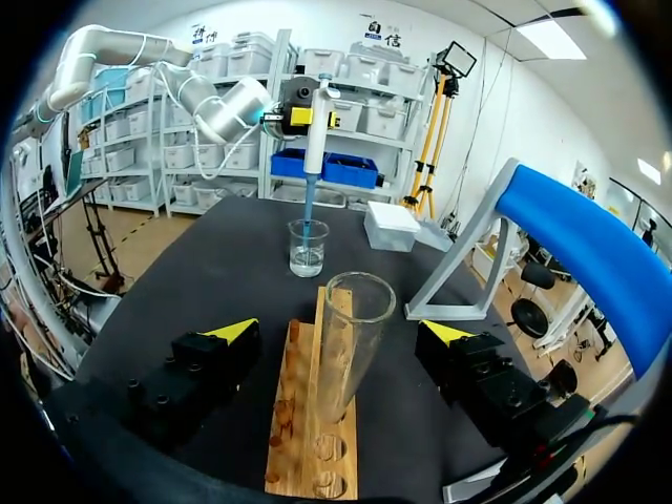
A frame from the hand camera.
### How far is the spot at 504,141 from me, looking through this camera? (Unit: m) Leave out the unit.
1.93

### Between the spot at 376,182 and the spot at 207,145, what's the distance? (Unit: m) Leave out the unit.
1.54

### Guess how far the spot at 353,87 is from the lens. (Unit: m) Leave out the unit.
1.45

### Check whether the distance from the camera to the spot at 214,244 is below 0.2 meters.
no

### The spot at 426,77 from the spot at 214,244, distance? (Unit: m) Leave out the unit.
1.84

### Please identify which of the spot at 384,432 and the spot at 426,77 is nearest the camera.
spot at 384,432

